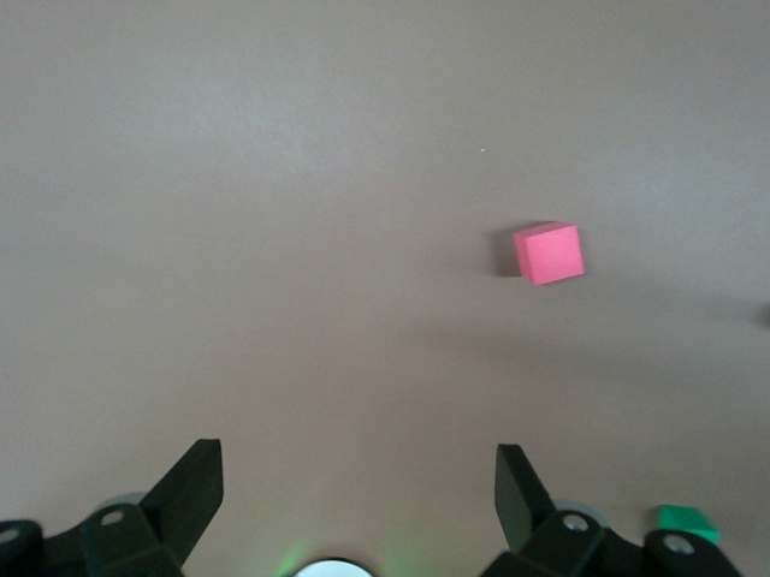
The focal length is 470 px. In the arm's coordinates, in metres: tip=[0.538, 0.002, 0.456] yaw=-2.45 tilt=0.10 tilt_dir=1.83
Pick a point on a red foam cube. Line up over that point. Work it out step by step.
Red foam cube: pixel (549, 253)
Spot straight below the gripper: (395, 279)
Offset right in the image ≈ 0.182 m
Offset up in the image ≈ 0.038 m
Image right, in the arm's axes = (cos(yaw), sin(yaw)) = (cos(-2.45), sin(-2.45)) = (-0.770, -0.638)
Image up, in the arm's axes = (-sin(yaw), cos(yaw)) = (0.638, -0.770)
Move = offset right * image right + offset up * image up = 0.182 * (-0.770, -0.638) + 0.038 * (0.638, -0.770) = (-0.116, -0.145) m
New position = tip + move = (0.538, 0.002) + (-0.116, -0.145) = (0.422, -0.143) m
Length of the move = sqrt((-0.116)^2 + (-0.145)^2) = 0.186 m
Lined up already (within 0.02 m)? 0.186 >= 0.02, so no
